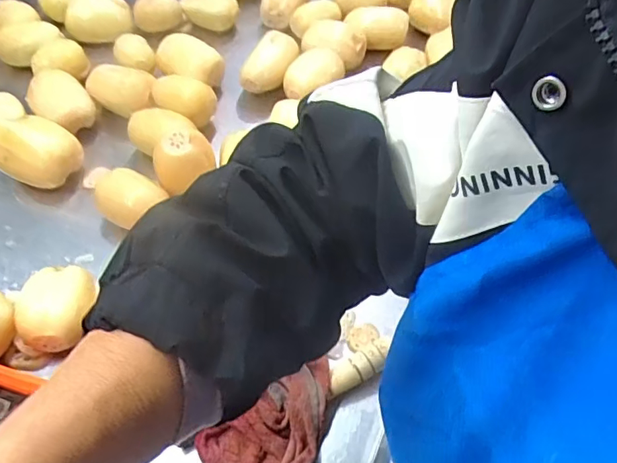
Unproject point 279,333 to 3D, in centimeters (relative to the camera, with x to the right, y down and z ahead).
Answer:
(-1.3, 4.4, 22.7)

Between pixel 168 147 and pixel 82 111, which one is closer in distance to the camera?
pixel 168 147

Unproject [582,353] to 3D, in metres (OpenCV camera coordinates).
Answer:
(0.100, 0.045, 0.192)

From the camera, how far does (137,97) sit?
70.1 centimetres

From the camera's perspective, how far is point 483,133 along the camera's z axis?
189mm

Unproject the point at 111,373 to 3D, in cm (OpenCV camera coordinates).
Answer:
(-7.4, 5.3, 19.6)

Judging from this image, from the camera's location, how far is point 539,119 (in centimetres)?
17.4

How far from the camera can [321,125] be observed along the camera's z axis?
0.793 feet

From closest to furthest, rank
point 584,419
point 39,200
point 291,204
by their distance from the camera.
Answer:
1. point 584,419
2. point 291,204
3. point 39,200

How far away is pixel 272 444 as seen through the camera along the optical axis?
1.515 ft

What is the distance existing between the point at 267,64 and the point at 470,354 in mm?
599

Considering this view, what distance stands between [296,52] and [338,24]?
0.231ft

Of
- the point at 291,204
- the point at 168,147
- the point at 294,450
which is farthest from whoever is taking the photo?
the point at 168,147

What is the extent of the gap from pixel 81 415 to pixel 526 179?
180 millimetres

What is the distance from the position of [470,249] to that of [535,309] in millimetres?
34

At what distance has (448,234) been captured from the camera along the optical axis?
0.717ft

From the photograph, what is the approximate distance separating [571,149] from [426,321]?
98 millimetres

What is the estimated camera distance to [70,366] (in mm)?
200

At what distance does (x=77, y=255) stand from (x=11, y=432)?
1.518ft

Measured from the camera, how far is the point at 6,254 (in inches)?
23.81

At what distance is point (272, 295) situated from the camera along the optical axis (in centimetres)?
22.6

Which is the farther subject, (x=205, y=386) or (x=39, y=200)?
(x=39, y=200)
